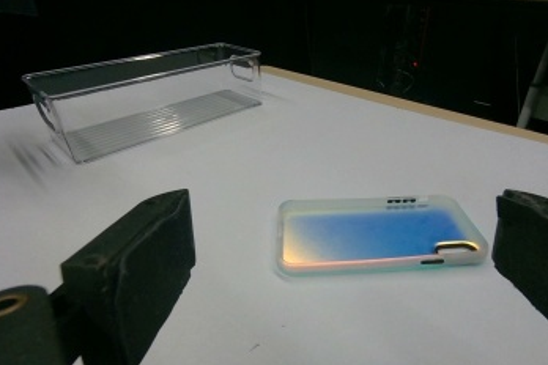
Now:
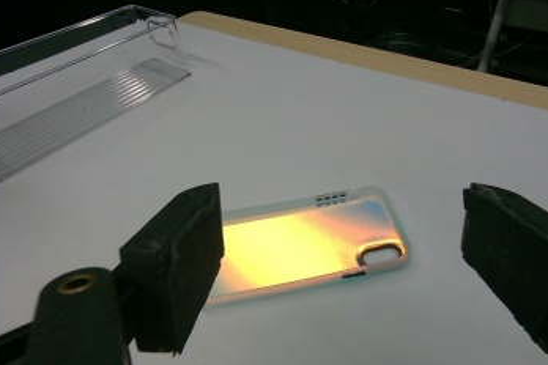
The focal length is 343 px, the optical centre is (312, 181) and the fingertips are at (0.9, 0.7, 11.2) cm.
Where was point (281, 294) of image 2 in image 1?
[359, 272]
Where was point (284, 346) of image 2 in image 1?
[364, 315]
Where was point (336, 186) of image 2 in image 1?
[405, 192]
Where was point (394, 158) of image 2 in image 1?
[459, 177]
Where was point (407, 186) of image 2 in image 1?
[474, 200]
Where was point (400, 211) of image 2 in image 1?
[471, 218]
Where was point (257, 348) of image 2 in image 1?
[336, 314]
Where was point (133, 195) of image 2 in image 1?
[208, 182]
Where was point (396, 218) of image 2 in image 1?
[468, 223]
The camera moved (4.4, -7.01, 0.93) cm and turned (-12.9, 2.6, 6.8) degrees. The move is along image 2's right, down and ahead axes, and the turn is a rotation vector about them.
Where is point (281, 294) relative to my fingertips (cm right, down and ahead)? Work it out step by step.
Match in image 1: (359, 272)
Lens distortion: small
With the camera's turn undone = (359, 272) rotated by (12.9, -2.6, -6.8) degrees = (348, 188)
Shift in y = 188 - 294 = -106 px
Pixels from centre = 188 - 181 = 7 px
Depth = (focal length · move down - pixels from centre · move ahead) / shift = (343 · (-7.01) - 7 · 0.93) / (-106) = (-2404.43 - 6.51) / (-106) = -2410.94 / (-106) = 22.7 cm
Right of the camera = (x - centre x) · depth / focal length = (281 - 312) · 22.7 / 343 = -2.1 cm
Down from the camera = (y - centre y) · depth / focal length = (294 - 181) · 22.7 / 343 = 7.5 cm
From the fingertips = (right, down, depth) - fingertips = (-2.1, 7.5, 22.7) - (0.9, 0.7, 11.2) = (-3.0, 6.8, 11.5) cm
Between the fingers? no
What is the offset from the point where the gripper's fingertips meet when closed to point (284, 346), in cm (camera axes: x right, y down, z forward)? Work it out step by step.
Match in image 1: (364, 315)
Lens distortion: small
With the camera's turn undone = (364, 315) rotated by (12.9, -2.6, -6.8) degrees = (356, 226)
Shift in y = 226 - 346 = -120 px
Pixels from centre = 226 - 181 = 45 px
Depth = (focal length · move down - pixels from centre · move ahead) / shift = (343 · (-7.01) - 45 · 0.93) / (-120) = (-2404.43 - 41.85) / (-120) = -2446.28 / (-120) = 20.4 cm
Right of the camera = (x - centre x) · depth / focal length = (284 - 312) · 20.4 / 343 = -1.7 cm
Down from the camera = (y - centre y) · depth / focal length = (346 - 181) · 20.4 / 343 = 9.8 cm
From the fingertips = (right, down, depth) - fingertips = (-1.7, 9.8, 20.4) - (0.9, 0.7, 11.2) = (-2.6, 9.1, 9.2) cm
Between the fingers? no
